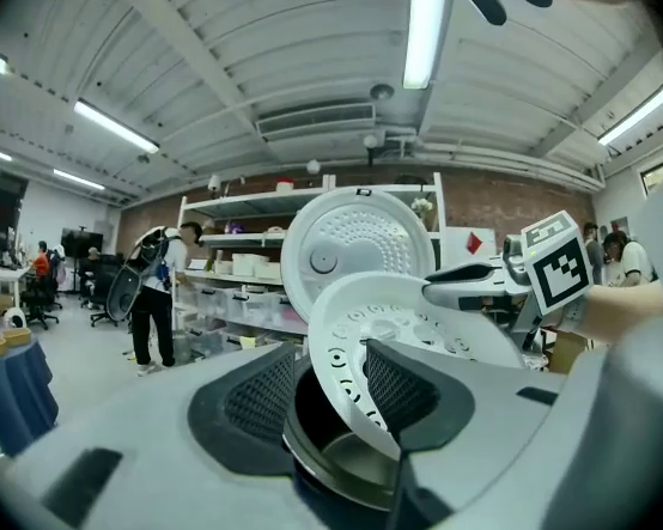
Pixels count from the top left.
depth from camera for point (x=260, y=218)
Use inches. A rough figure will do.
Estimated at 88 in.

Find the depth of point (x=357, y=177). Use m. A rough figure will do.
It's roughly 2.11 m from the lens.

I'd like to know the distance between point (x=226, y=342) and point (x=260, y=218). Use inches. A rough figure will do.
That's roughly 61 in.

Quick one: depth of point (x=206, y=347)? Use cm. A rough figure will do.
Point (x=206, y=347) sits about 153 cm away.

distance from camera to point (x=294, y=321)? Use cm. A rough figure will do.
About 148 cm from the camera.

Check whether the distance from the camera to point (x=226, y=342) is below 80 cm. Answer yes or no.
no

